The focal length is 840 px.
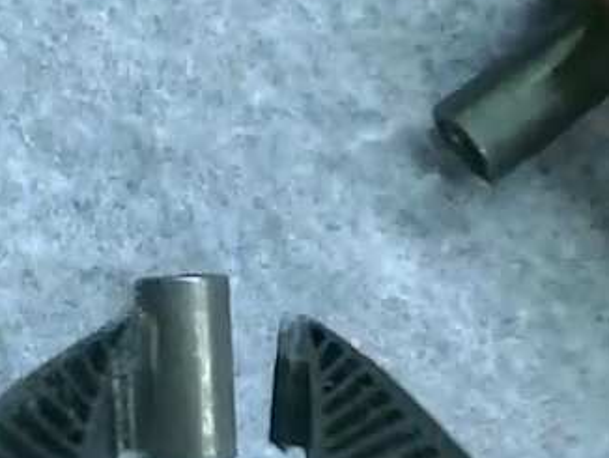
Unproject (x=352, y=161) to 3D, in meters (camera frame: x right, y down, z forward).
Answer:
(0.009, -0.013, 0.166)

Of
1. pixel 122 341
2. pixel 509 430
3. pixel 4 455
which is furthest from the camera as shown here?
pixel 509 430

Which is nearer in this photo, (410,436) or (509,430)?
(410,436)

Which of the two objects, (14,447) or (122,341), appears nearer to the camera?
(14,447)

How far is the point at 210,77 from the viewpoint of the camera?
0.549 feet

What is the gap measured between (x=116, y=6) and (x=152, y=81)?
0.058ft

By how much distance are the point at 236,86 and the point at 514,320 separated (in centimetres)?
7.0

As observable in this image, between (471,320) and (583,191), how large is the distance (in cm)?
3.2

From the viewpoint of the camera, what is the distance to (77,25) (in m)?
0.168

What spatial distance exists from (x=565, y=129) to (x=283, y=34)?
5.6 cm

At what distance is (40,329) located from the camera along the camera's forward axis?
0.545 ft

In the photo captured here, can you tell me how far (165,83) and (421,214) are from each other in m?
0.057

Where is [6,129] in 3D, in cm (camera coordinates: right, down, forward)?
(-6.1, -2.0, 16.8)

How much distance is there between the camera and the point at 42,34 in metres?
0.168

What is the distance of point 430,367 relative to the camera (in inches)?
6.49

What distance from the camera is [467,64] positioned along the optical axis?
16.7 centimetres

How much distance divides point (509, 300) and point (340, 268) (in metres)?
0.032

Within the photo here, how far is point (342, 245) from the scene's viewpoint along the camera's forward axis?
16.6 cm

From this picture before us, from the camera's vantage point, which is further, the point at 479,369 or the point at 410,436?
the point at 479,369

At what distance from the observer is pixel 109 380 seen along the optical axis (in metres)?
0.112

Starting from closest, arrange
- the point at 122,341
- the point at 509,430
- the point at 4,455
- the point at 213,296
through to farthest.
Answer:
1. the point at 4,455
2. the point at 122,341
3. the point at 213,296
4. the point at 509,430

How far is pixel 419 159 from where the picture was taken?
16.6 centimetres

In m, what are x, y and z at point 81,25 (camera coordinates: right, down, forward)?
(-0.046, -0.042, 0.168)
